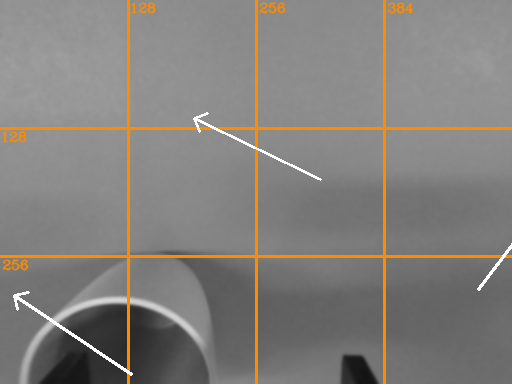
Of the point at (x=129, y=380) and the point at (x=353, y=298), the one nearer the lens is the point at (x=129, y=380).
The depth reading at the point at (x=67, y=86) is 24.9cm.
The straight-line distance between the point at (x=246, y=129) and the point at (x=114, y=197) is 9.0cm.
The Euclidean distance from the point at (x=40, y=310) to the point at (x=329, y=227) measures 19.2cm.
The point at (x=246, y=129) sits 25.8cm from the camera.
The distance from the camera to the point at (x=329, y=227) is 26.9cm.
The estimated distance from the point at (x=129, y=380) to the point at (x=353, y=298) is 14.4cm.
